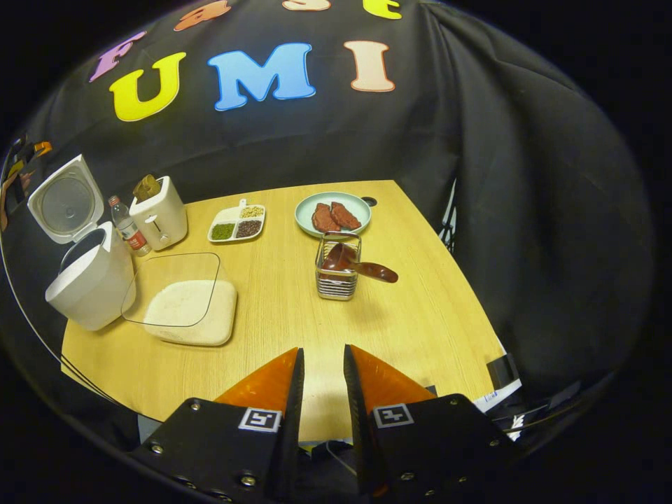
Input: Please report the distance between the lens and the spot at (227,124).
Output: 0.572 meters
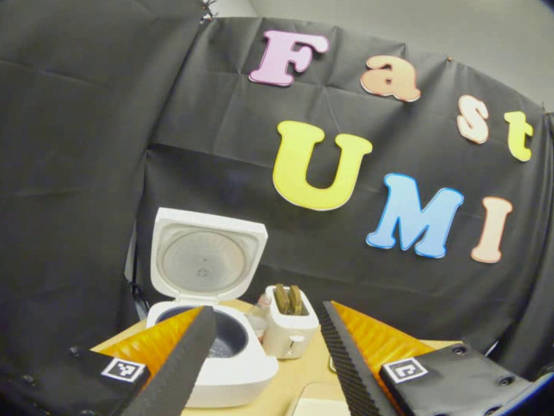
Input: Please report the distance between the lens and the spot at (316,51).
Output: 0.851 meters
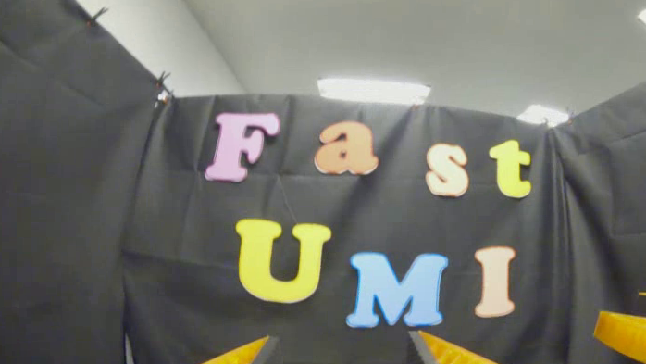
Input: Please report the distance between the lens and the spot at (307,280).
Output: 0.999 meters
